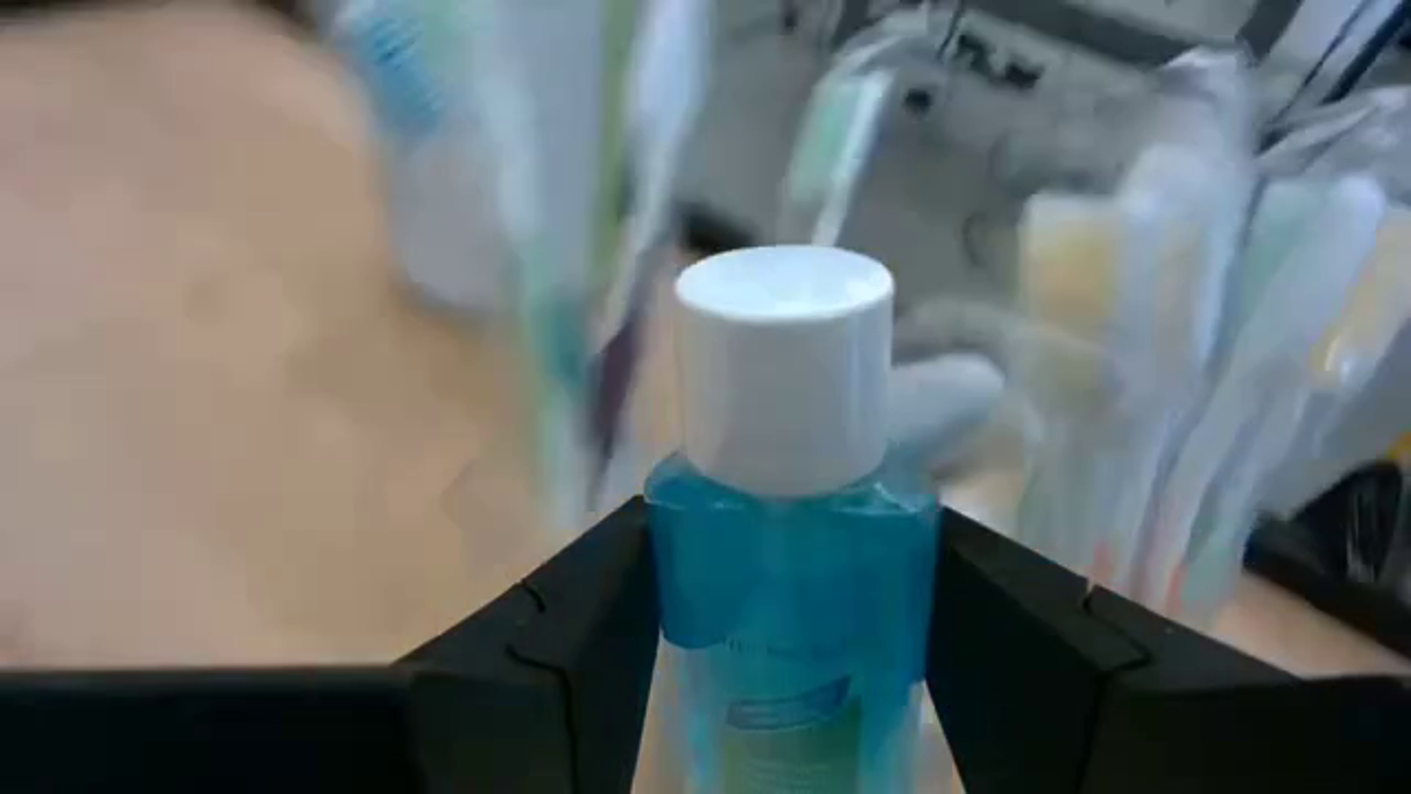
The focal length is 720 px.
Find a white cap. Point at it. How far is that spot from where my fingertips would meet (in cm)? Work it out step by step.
Where the fingertips would meet: pixel (778, 520), depth ≈ 10.9 cm
White cap: pixel (788, 365), depth ≈ 7.4 cm
Forward = object depth − fingertip depth = 7.4 − 10.9 = -3.5 cm
Right of the fingertips ≈ -0.2 cm
Down from the fingertips ≈ -2.2 cm
Distance = √(forward² + right² + down²) = √((-3.5)² + (-0.2)² + (-2.2)²) = 4.1 cm
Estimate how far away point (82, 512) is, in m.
0.229
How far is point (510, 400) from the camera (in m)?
0.292
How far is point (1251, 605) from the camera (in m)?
0.281
